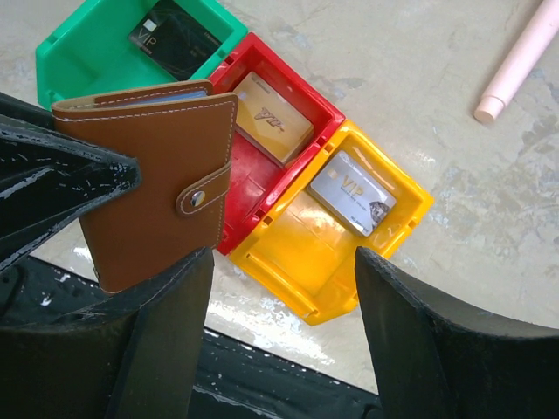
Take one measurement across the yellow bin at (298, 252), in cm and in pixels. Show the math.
Real size: about 17.9 cm
Edges: (278, 297), (393, 162)
Size in pixels = sqrt((393 - 278)^2 + (297 - 162)^2) = 177 px
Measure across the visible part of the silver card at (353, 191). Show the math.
Real size: about 5.8 cm
Edges: (334, 214), (370, 174)
Size in pixels = sqrt((370 - 334)^2 + (214 - 174)^2) = 54 px
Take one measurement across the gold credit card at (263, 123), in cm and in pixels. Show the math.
Real size: about 5.6 cm
Edges: (249, 140), (285, 100)
Size in pixels = sqrt((285 - 249)^2 + (140 - 100)^2) = 54 px
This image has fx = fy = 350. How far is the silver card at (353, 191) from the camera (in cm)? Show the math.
Depth = focal length * real size / size in pixels = 350 * 5.8 / 54 = 37.6 cm
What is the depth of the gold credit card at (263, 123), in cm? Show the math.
Depth = focal length * real size / size in pixels = 350 * 5.6 / 54 = 36.3 cm
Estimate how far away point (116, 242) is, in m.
0.16
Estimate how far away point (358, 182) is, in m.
0.37
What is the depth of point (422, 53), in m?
0.42
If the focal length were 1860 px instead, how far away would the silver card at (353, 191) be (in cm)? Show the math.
Depth = focal length * real size / size in pixels = 1860 * 5.8 / 54 = 199.8 cm
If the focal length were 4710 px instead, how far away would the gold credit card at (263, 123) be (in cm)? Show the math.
Depth = focal length * real size / size in pixels = 4710 * 5.6 / 54 = 488.4 cm
